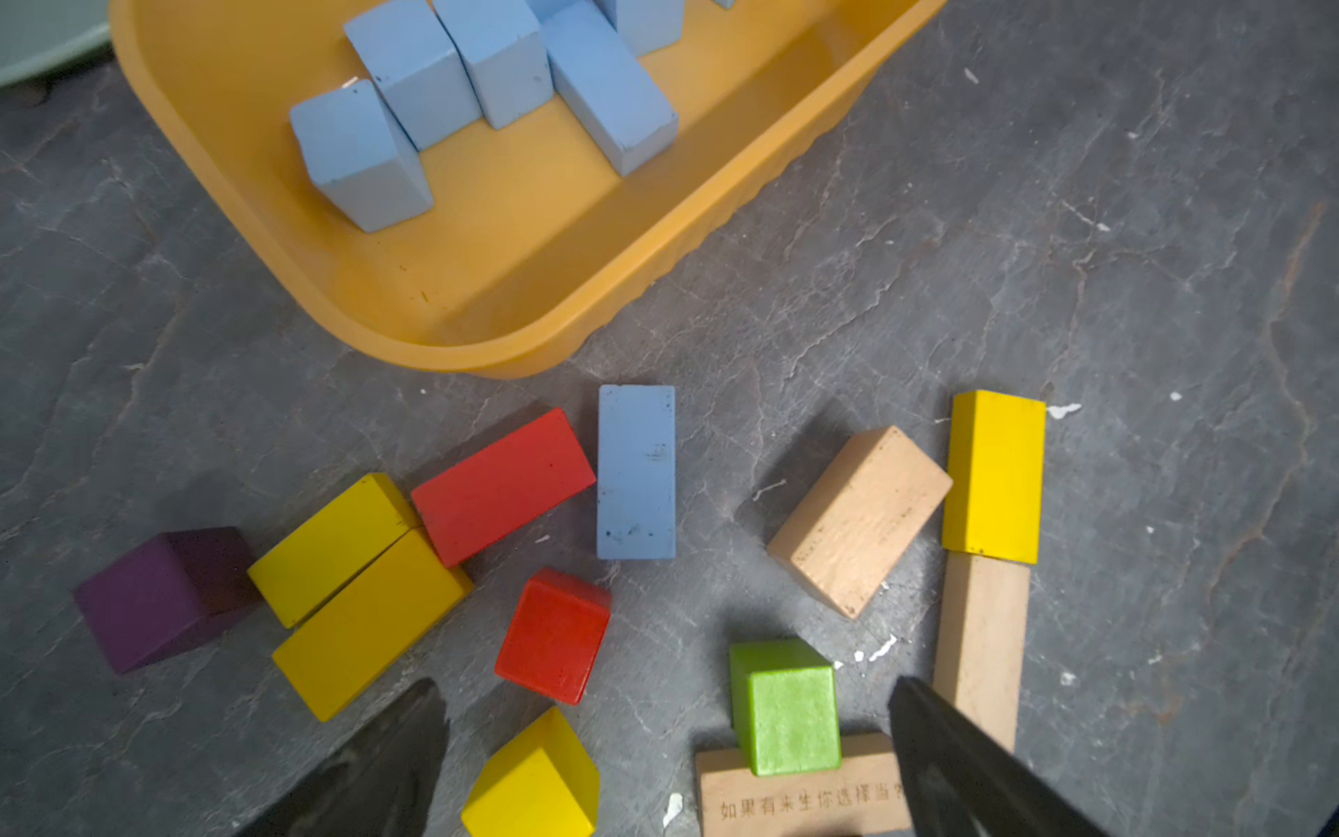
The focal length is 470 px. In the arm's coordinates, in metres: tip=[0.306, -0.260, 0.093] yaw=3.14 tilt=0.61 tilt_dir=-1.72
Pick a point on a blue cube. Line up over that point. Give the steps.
Blue cube: at (360, 155)
Where the gripper would land: (643, 592)
Gap right in the picture ≈ -0.098 m
Gap up in the picture ≈ 0.143 m
Picture right, in the arm's axes = (cos(yaw), sin(yaw)) = (cos(3.14), sin(3.14)) = (-1.000, 0.002)
Picture up, in the arm's axes = (-sin(yaw), cos(yaw)) = (-0.002, -1.000)
Move = gap right × picture right + gap up × picture up = -0.098 × (-1.000, 0.002) + 0.143 × (-0.002, -1.000) = (0.098, -0.143) m
New position = tip + move = (0.306, -0.260) + (0.098, -0.143) = (0.404, -0.403) m
Distance to move = √(0.098² + (-0.143)²) = 0.173 m
Lined up already (within 0.02 m)? 0.173 ≥ 0.02, so no
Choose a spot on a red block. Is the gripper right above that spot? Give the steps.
Red block: at (532, 469)
Where the gripper would land: (643, 592)
Gap right in the picture ≈ -0.041 m
Gap up in the picture ≈ 0.044 m
Picture right, in the arm's axes = (cos(yaw), sin(yaw)) = (cos(3.14), sin(3.14)) = (-1.000, 0.002)
Picture up, in the arm's axes = (-sin(yaw), cos(yaw)) = (-0.002, -1.000)
Move = gap right × picture right + gap up × picture up = -0.041 × (-1.000, 0.002) + 0.044 × (-0.002, -1.000) = (0.041, -0.044) m
New position = tip + move = (0.306, -0.260) + (0.041, -0.044) = (0.347, -0.304) m
Distance to move = √(0.041² + (-0.044)²) = 0.060 m
Lined up (within 0.02 m)? 0.060 ≥ 0.02, so no
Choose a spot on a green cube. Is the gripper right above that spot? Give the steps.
Green cube: at (783, 684)
Where the gripper would land: (643, 592)
Gap right in the picture ≈ 0.044 m
Gap up in the picture ≈ -0.023 m
Picture right, in the arm's axes = (cos(yaw), sin(yaw)) = (cos(3.14), sin(3.14)) = (-1.000, 0.002)
Picture up, in the arm's axes = (-sin(yaw), cos(yaw)) = (-0.002, -1.000)
Move = gap right × picture right + gap up × picture up = 0.044 × (-1.000, 0.002) + (-0.023) × (-0.002, -1.000) = (-0.044, 0.023) m
New position = tip + move = (0.306, -0.260) + (-0.044, 0.023) = (0.262, -0.237) m
Distance to move = √((-0.044)² + 0.023²) = 0.050 m
Lined up (within 0.02 m)? 0.050 ≥ 0.02, so no
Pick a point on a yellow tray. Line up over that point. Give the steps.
Yellow tray: at (481, 289)
Where the gripper would land: (643, 592)
Gap right in the picture ≈ -0.065 m
Gap up in the picture ≈ 0.111 m
Picture right, in the arm's axes = (cos(yaw), sin(yaw)) = (cos(3.14), sin(3.14)) = (-1.000, 0.002)
Picture up, in the arm's axes = (-sin(yaw), cos(yaw)) = (-0.002, -1.000)
Move = gap right × picture right + gap up × picture up = -0.065 × (-1.000, 0.002) + 0.111 × (-0.002, -1.000) = (0.065, -0.111) m
New position = tip + move = (0.306, -0.260) + (0.065, -0.111) = (0.371, -0.371) m
Distance to move = √(0.065² + (-0.111)²) = 0.129 m
Lined up already (within 0.02 m)? 0.129 ≥ 0.02, so no
